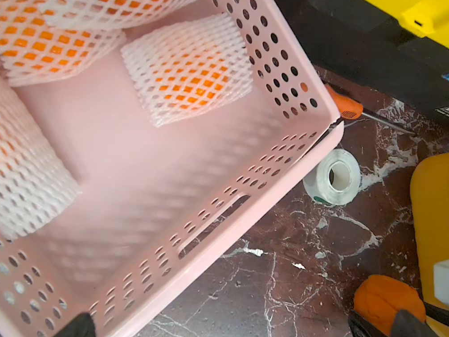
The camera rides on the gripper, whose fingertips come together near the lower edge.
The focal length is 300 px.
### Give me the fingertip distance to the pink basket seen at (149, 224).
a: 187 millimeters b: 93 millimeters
a

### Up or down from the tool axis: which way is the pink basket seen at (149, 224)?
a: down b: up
a

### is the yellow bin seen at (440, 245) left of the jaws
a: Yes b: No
b

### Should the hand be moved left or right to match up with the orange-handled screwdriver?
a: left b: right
b

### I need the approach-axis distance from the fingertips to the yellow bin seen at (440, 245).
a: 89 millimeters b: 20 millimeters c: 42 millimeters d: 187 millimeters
d

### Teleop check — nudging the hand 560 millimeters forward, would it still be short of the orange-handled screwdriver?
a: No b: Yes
a

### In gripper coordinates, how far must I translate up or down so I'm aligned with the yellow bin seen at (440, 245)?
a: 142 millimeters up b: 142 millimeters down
b

